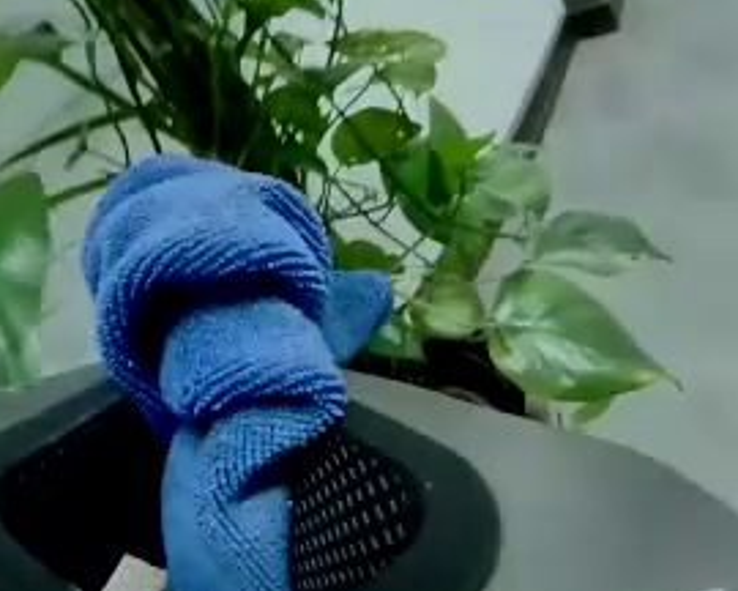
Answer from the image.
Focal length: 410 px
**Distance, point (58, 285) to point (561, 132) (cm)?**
169.9 cm

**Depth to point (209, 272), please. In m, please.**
I'd say 0.075 m.

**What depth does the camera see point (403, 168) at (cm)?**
I'd estimate 42.5 cm.

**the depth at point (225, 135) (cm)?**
The camera is 36.2 cm from point (225, 135).

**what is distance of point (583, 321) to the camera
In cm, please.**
I'd say 40.5 cm.

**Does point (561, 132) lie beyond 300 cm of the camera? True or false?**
false

